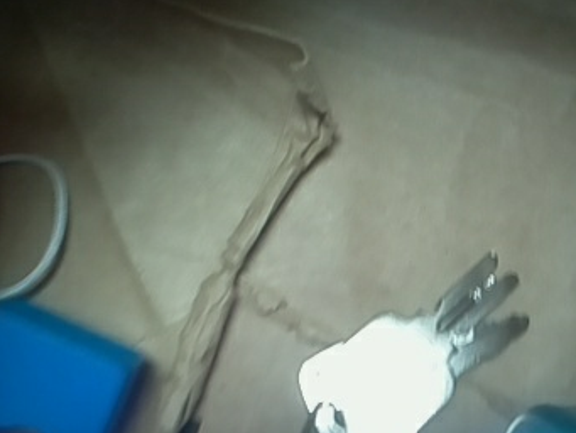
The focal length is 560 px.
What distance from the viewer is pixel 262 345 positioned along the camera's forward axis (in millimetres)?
121

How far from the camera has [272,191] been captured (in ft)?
0.408

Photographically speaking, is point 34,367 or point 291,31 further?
point 291,31

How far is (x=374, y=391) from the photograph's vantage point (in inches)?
4.56

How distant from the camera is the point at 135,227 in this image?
125 mm

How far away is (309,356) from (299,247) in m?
0.024

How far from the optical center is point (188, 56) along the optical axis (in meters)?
0.131

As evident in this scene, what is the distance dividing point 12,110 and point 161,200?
1.73 inches

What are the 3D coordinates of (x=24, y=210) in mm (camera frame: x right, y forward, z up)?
(-61, 127, 2)

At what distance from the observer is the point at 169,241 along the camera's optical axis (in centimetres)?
12.4

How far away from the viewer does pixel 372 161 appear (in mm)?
127

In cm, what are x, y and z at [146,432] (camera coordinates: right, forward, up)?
(-3.0, 11.3, -4.5)

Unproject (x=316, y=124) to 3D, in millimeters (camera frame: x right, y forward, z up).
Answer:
(6, 126, 20)

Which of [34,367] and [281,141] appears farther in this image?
[281,141]

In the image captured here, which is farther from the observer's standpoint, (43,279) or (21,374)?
(43,279)

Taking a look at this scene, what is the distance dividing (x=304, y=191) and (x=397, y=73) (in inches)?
1.33

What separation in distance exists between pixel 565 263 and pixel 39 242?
0.117 meters

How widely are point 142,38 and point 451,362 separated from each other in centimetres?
10.2

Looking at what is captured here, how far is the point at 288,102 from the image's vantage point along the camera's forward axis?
0.127m

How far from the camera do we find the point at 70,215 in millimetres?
126

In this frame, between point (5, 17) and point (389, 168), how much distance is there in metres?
0.101
